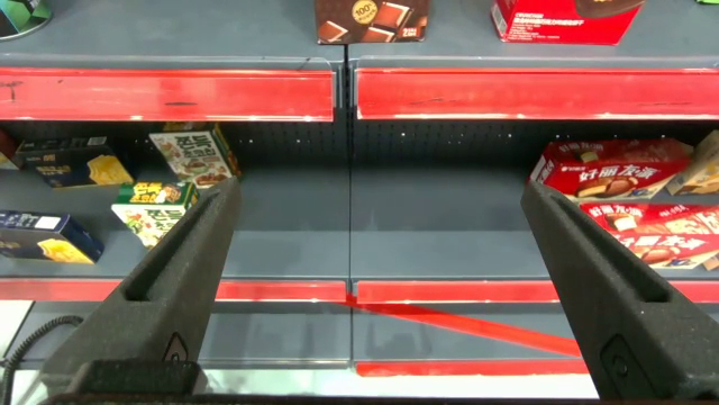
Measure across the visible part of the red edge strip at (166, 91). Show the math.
Actual span ≈ 4.0 cm
Edges: (166, 119), (167, 70)
Apparent span = sqrt((167 - 166)^2 + (119 - 70)^2) = 49 px
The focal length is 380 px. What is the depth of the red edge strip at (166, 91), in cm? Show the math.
Depth = focal length * actual span / apparent span = 380 * 4.0 / 49 = 31.0 cm
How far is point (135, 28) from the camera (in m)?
0.325
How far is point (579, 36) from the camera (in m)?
0.328
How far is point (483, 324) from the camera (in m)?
0.974
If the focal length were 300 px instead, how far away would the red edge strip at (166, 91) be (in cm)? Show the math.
Depth = focal length * actual span / apparent span = 300 * 4.0 / 49 = 24.5 cm
